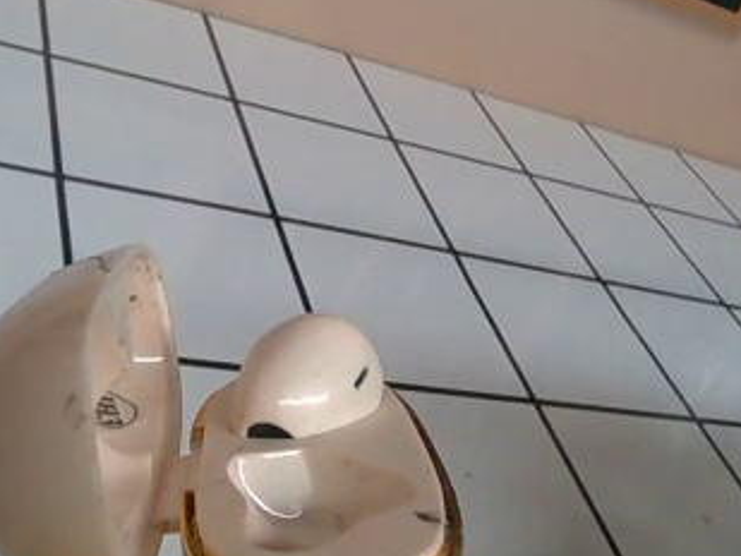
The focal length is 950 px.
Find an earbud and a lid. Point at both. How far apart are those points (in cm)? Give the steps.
Earbud: pixel (310, 379), depth ≈ 9.0 cm
Lid: pixel (65, 403), depth ≈ 6.6 cm
Gap across the image ≈ 1.7 cm
Depth gap = 9.0 - 6.6 = 2.4 cm
Distance = sqrt(gap across the image^2 + depth gap^2) = sqrt(1.7^2 + 2.4^2) = 2.9 cm
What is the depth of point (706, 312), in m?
0.548
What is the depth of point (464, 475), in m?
0.354
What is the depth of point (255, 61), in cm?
55.1
